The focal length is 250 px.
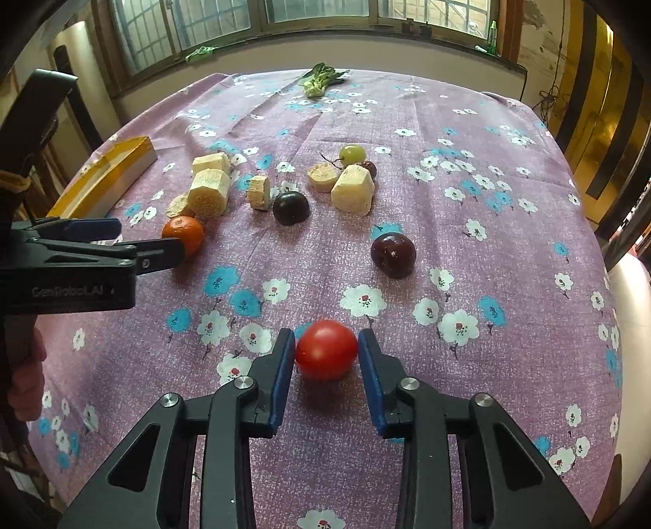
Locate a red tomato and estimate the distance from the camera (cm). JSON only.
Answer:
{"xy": [326, 350], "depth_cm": 11.1}

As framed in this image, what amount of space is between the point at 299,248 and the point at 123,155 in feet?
1.384

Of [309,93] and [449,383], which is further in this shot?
[309,93]

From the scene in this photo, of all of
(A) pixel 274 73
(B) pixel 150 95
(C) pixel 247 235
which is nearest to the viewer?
(C) pixel 247 235

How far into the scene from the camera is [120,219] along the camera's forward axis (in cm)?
22.9

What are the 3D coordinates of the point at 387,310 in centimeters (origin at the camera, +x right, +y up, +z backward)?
(3.9, -2.4, -14.8)

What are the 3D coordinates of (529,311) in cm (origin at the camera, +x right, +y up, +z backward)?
(15.0, -2.9, -13.4)

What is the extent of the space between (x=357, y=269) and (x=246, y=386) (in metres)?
0.112

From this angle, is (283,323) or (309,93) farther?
(309,93)

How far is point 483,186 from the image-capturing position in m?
0.209

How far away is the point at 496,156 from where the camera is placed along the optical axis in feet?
0.797

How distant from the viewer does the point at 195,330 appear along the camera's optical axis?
0.148 meters

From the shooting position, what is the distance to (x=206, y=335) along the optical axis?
0.478 ft

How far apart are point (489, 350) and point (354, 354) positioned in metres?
0.090

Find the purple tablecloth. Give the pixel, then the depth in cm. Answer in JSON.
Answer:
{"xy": [488, 203], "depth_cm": 19.5}

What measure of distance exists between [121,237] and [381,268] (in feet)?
0.885

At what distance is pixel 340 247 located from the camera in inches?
6.94

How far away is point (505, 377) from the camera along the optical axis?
0.114 metres

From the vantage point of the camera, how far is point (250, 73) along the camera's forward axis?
1022mm
